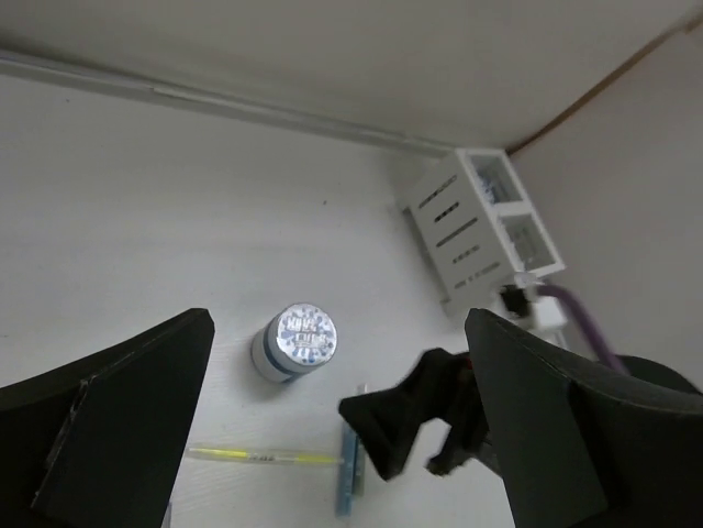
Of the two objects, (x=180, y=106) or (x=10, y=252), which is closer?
(x=10, y=252)

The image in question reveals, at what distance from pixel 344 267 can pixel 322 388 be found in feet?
0.510

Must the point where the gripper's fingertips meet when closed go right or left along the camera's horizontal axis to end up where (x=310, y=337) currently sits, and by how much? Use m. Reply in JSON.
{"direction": "left", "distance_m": 0.036}

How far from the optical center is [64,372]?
3.55 inches

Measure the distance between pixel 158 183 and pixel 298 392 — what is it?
0.270 m

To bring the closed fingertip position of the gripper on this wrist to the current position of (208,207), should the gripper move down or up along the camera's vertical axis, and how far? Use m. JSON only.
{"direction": "up", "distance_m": 0.087}

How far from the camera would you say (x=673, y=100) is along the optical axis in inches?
25.30

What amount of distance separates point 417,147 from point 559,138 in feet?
0.889

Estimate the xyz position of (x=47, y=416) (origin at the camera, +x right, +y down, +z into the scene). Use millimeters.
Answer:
(-52, 25, 71)

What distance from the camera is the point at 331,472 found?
0.431 meters

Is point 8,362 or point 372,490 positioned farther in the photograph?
point 372,490

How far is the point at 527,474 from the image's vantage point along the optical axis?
100 millimetres

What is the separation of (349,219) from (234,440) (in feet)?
1.020

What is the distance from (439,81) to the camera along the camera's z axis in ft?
2.077

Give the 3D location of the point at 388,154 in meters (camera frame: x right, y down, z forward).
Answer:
(0.054, -0.184, 0.682)

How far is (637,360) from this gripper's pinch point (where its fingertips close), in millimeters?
188

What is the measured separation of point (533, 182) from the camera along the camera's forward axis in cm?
81.2

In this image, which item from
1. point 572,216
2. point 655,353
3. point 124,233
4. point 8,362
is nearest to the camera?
point 8,362

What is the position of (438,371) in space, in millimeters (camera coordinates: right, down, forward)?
(54, 65, 276)

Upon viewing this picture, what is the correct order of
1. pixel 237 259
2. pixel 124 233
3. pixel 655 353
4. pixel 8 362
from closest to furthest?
pixel 8 362
pixel 124 233
pixel 237 259
pixel 655 353

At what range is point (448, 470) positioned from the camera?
307 mm

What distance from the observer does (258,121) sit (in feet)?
1.886

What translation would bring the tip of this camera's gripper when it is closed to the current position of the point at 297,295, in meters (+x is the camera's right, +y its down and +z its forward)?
(-0.060, 0.012, 0.344)

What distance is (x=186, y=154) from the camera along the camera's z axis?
19.53 inches

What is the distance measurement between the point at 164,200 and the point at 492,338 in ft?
1.394

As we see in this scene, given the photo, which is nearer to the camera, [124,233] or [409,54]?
[124,233]

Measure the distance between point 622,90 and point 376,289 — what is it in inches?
21.27
